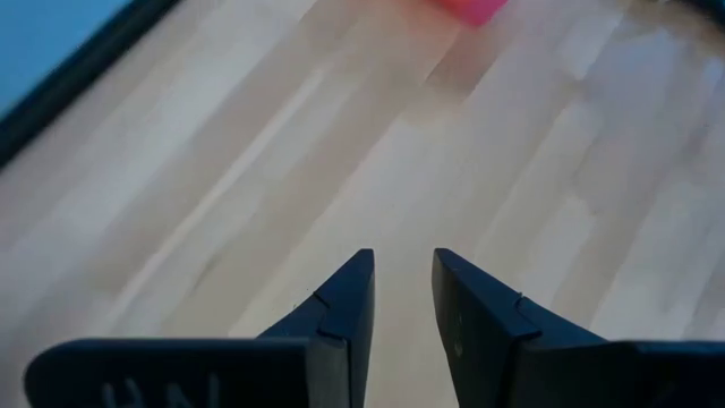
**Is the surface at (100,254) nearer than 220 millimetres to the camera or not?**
no

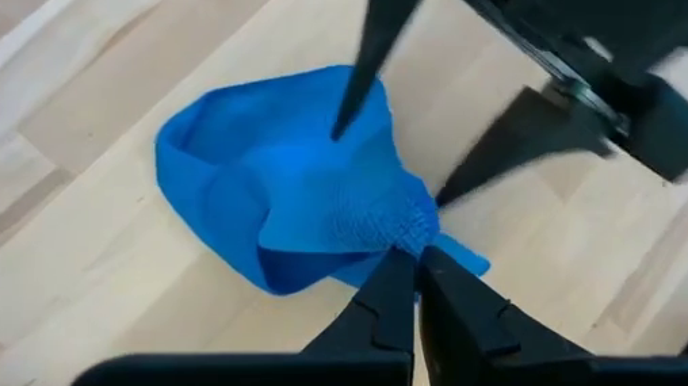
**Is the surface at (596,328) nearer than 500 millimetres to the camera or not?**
yes

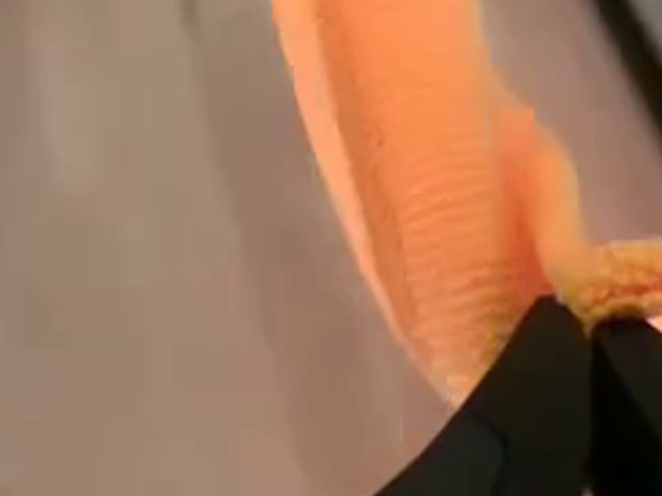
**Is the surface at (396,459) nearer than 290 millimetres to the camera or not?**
no

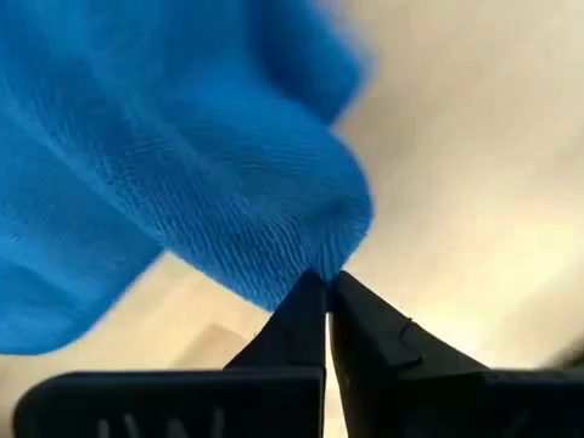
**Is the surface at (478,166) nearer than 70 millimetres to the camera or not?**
no

